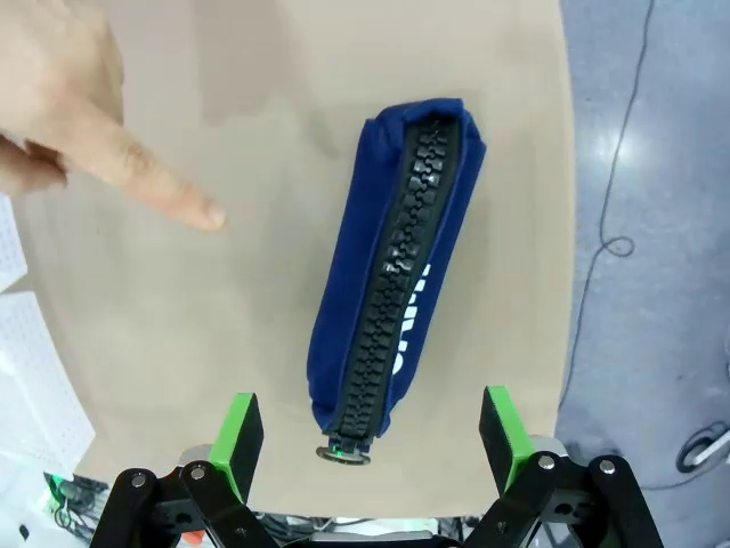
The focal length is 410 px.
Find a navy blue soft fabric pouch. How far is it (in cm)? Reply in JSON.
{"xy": [422, 151], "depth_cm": 18.1}
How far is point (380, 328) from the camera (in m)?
0.202
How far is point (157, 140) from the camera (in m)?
0.271
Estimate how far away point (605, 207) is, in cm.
108.7
